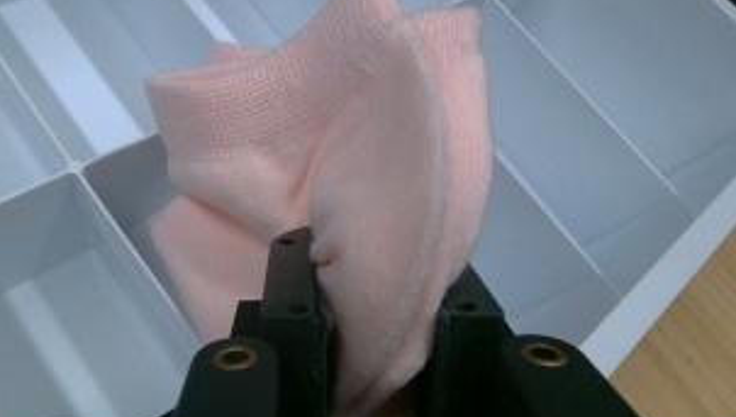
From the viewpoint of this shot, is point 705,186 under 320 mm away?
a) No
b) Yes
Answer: b
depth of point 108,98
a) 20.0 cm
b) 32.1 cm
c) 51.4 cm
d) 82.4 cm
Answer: a
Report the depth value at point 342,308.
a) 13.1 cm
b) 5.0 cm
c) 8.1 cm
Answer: c
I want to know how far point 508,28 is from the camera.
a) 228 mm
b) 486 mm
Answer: a
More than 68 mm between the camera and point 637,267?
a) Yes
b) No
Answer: a
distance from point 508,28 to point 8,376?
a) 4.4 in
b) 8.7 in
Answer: b
